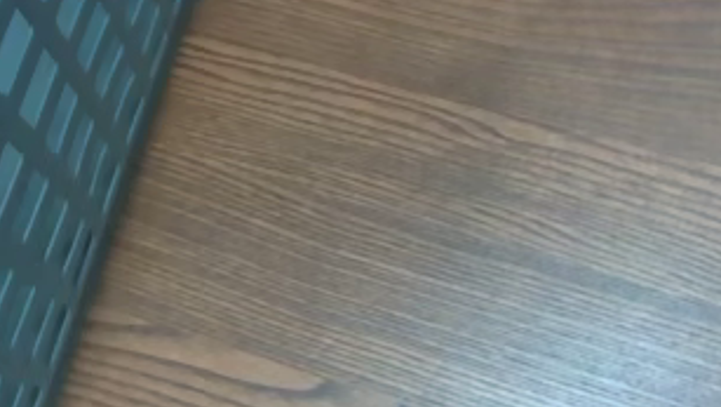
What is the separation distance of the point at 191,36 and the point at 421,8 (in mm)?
130

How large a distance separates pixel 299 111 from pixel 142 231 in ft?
0.34

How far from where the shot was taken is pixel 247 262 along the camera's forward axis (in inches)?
15.24

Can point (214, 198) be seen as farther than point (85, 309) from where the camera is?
Yes

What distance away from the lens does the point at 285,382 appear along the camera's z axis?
0.36 metres

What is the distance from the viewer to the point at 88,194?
338 millimetres

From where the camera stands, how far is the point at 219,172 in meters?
0.41

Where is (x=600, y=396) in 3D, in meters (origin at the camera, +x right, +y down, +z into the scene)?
(0.113, 0.091, 0.352)

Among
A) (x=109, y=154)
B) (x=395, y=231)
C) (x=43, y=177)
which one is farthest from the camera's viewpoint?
(x=395, y=231)

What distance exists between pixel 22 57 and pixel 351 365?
198 millimetres

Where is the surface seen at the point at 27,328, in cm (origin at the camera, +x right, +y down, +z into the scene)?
(-13.6, 5.1, 30.6)

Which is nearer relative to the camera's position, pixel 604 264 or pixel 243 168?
pixel 604 264

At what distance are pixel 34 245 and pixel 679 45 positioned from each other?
0.34 meters

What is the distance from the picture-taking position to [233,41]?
0.44 meters

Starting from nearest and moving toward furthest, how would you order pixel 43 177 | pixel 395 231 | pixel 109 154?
1. pixel 43 177
2. pixel 109 154
3. pixel 395 231

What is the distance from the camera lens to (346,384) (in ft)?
1.18

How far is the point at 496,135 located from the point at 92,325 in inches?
9.02

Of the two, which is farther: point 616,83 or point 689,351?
point 616,83

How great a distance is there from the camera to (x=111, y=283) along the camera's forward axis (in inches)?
15.24

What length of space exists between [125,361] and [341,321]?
0.11 metres

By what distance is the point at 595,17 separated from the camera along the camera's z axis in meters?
0.43

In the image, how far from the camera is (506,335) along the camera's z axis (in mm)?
365

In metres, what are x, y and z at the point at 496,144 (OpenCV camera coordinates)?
(0.071, -0.030, 0.403)
